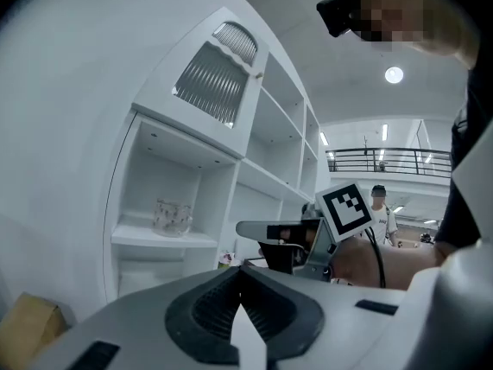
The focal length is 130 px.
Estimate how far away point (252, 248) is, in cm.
80.9
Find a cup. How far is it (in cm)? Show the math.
Position in the image: (172, 217)
Opposite edges: (153, 215), (190, 223)
Span in pixels = √((190 - 153)² + (223 - 215)²) = 38 px
Actual span ≈ 9.2 cm
Distance = focal length × actual span / span in pixels = 130 × 9.2 / 38 = 31.5 cm
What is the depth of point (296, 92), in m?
0.64
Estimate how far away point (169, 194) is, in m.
0.47
